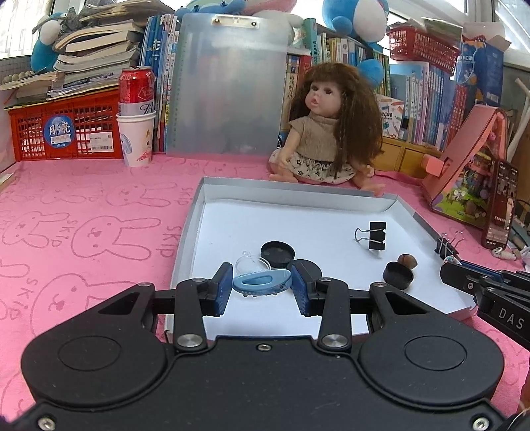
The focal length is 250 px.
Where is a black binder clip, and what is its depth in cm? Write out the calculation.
Location: (376, 235)
Opposite edges: (369, 249), (370, 221)
Apparent size = √((370 - 369)² + (249 - 221)²) = 28 px
Real size ≈ 3.3 cm
Depth = focal length × real size / apparent size = 250 × 3.3 / 28 = 29.5 cm
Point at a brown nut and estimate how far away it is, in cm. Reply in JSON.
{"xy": [407, 261], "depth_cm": 24.0}
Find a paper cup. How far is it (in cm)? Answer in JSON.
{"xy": [136, 119], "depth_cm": 36.9}
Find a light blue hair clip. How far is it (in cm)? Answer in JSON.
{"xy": [260, 281], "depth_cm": 13.7}
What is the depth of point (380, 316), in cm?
7.2
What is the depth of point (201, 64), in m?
0.426
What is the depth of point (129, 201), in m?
0.307
